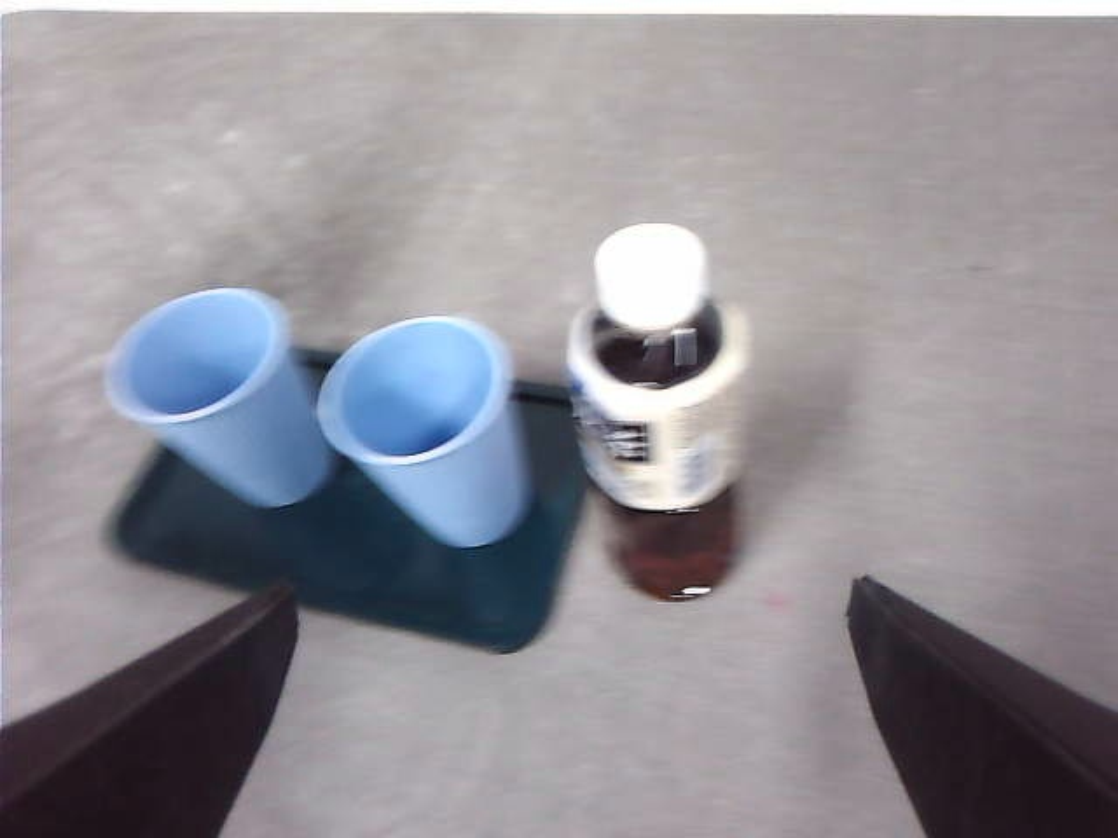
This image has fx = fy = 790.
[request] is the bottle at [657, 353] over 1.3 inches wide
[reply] Yes
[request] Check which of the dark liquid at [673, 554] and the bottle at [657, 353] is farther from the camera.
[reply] The dark liquid
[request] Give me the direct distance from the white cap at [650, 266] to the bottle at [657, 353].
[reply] 1.1 inches
